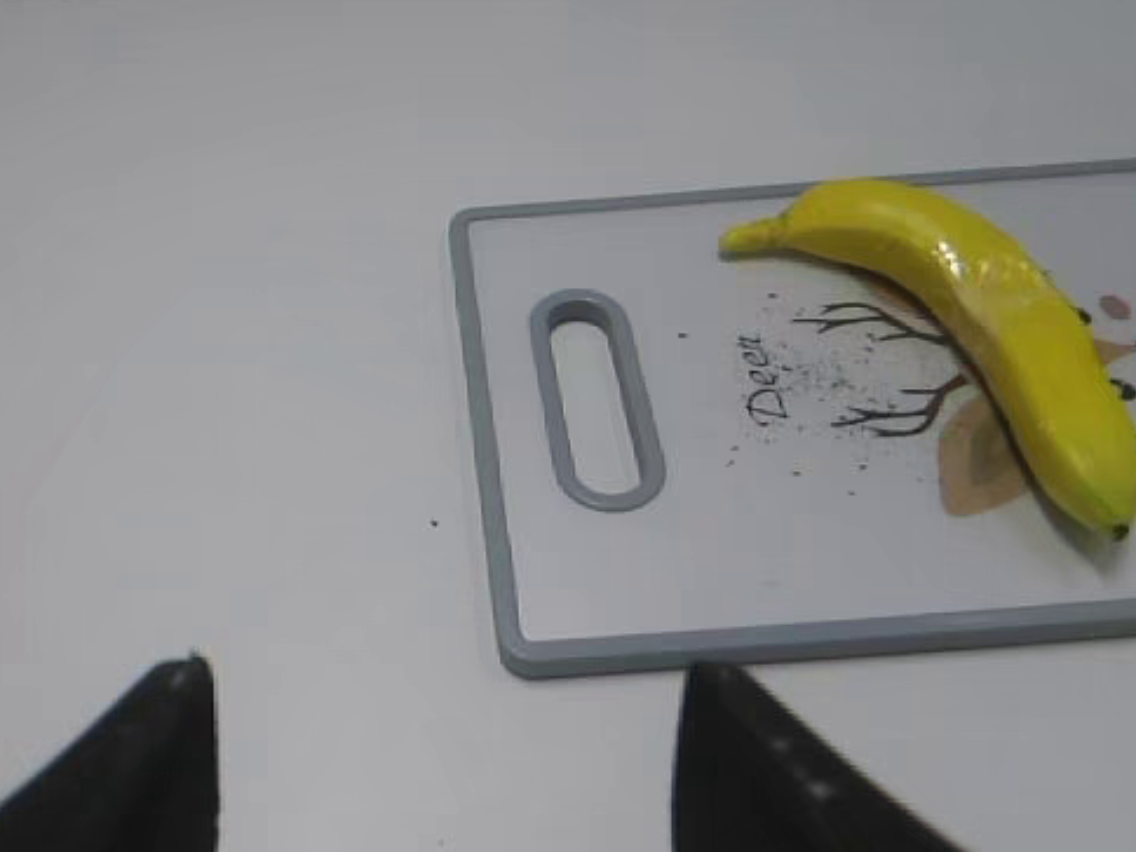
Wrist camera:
> How wide is the grey handle @ (571, 306), so I know how far to open the claw?
Around 3.8 cm.
> If I'm looking through this camera, how far away is the grey handle @ (571, 306)?
Around 46.5 cm.
